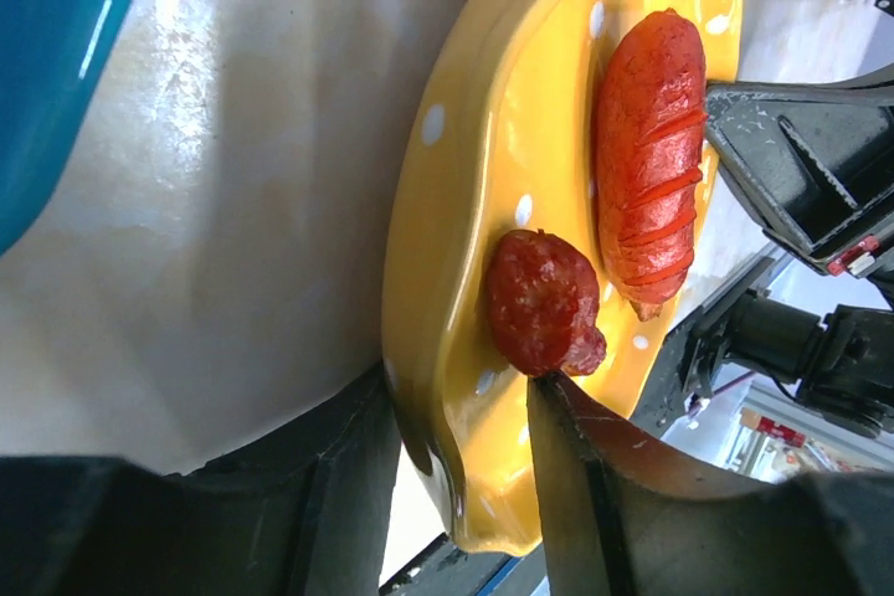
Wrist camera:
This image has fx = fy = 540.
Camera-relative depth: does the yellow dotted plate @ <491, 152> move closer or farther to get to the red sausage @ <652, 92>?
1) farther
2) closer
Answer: 1
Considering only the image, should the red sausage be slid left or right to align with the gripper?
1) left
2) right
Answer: 1
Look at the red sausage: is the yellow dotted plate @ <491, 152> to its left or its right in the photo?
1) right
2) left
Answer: 2
